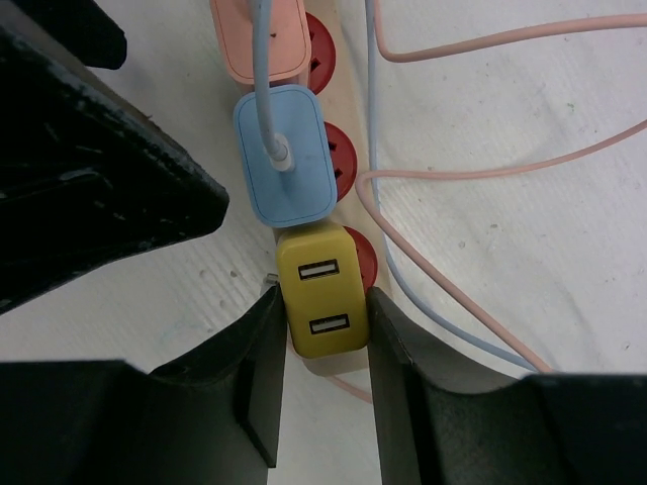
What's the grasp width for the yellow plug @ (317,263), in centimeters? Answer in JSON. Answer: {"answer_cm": 2.5}
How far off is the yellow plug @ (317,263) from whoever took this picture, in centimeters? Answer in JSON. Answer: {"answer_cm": 12.4}
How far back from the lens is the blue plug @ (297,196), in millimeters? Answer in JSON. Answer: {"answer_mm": 123}
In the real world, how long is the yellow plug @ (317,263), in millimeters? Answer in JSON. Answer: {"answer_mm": 41}
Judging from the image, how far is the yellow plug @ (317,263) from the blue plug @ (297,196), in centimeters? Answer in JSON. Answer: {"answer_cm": 2.1}
